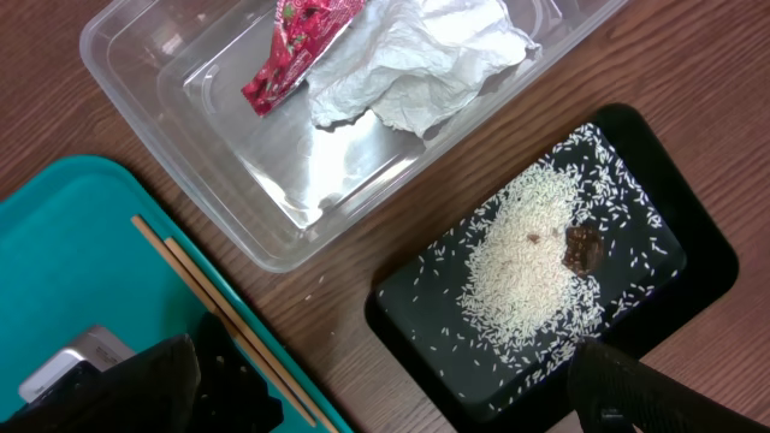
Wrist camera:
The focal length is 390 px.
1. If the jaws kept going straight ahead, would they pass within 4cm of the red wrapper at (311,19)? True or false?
False
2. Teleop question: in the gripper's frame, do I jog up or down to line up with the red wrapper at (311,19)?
Go up.
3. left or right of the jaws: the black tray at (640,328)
Right for the black tray at (640,328).
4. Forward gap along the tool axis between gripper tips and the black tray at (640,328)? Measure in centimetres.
20.2cm from the fingertips.
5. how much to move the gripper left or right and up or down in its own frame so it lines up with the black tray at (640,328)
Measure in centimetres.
Move 23.0cm right and 16.5cm down.
